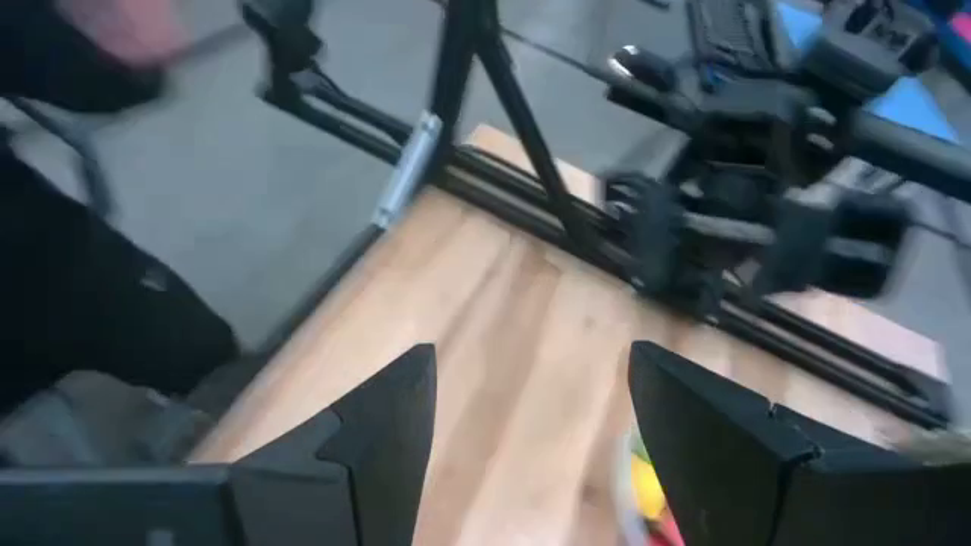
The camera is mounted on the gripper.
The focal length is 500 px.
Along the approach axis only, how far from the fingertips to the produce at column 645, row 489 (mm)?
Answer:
253
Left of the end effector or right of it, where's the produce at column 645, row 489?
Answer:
right
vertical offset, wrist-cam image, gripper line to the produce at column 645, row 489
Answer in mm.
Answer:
281 down
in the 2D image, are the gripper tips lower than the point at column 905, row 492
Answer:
no
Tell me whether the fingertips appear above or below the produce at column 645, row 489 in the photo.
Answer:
above
